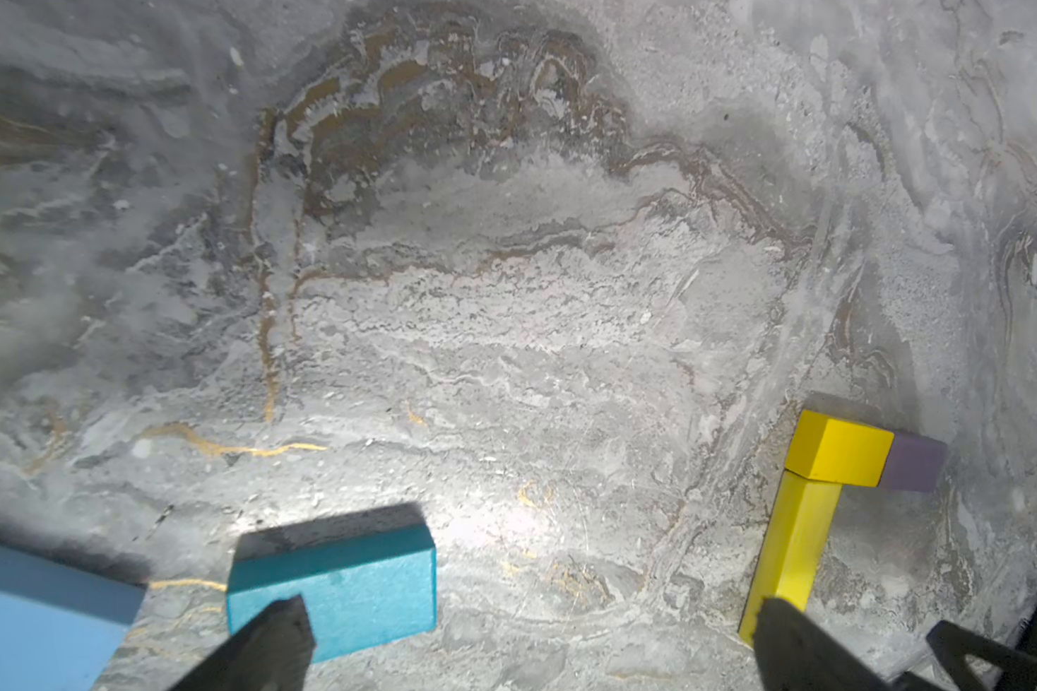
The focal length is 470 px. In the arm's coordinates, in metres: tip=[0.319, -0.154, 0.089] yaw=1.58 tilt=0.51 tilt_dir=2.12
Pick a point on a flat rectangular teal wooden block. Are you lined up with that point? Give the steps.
Flat rectangular teal wooden block: at (340, 591)
Where the gripper would land: (434, 470)
Gap right in the image ~ -0.033 m
Gap up in the image ~ -0.025 m
Image right, in the arm's axes = (cos(yaw), sin(yaw)) = (cos(1.58), sin(1.58)) = (-0.009, 1.000)
Image up, in the arm's axes = (-sin(yaw), cos(yaw)) = (-1.000, -0.009)
Move = gap right * image right + gap up * image up = -0.033 * (-0.009, 1.000) + (-0.025) * (-1.000, -0.009) = (0.025, -0.033) m
Goal = tip + move = (0.319, -0.154) + (0.025, -0.033) = (0.344, -0.187) m
Distance to move = sqrt(0.025**2 + (-0.033)**2) = 0.041 m
Lined up (within 0.02 m)? 0.041 >= 0.02, so no
